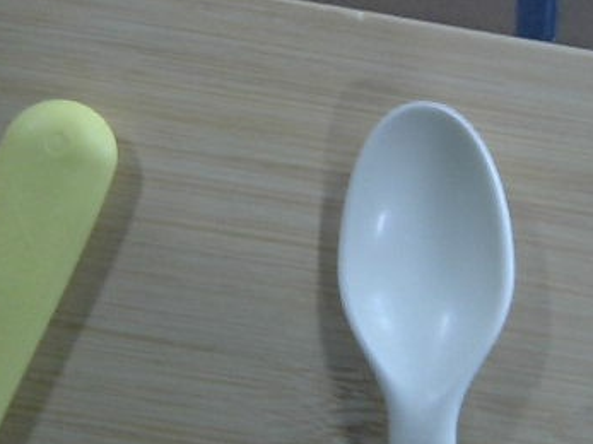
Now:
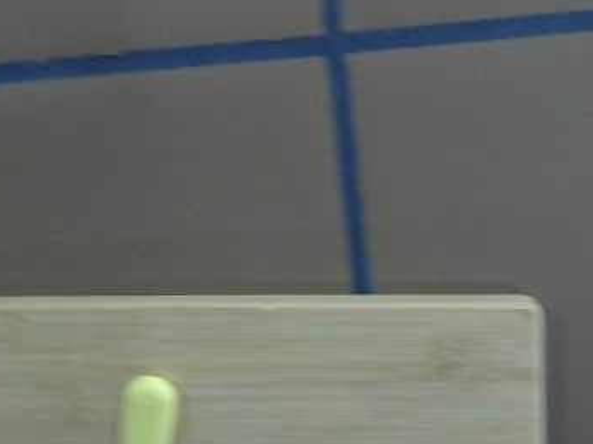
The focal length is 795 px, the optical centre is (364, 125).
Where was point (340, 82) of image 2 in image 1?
out of view
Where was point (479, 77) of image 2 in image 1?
out of view
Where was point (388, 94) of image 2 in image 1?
out of view
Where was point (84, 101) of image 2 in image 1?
out of view
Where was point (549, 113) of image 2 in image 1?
out of view
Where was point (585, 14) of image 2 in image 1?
out of view
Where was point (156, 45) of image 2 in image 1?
out of view
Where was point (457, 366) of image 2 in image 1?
out of view
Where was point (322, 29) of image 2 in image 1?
out of view
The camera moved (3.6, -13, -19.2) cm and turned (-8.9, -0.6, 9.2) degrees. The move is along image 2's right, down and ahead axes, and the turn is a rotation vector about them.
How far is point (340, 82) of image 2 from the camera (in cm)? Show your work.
Same point in image 1: out of view, so can't triangulate
Estimated depth ≈ 36.0 cm
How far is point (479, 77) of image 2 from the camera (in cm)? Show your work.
Same point in image 1: out of view, so can't triangulate
Estimated depth ≈ 36.2 cm
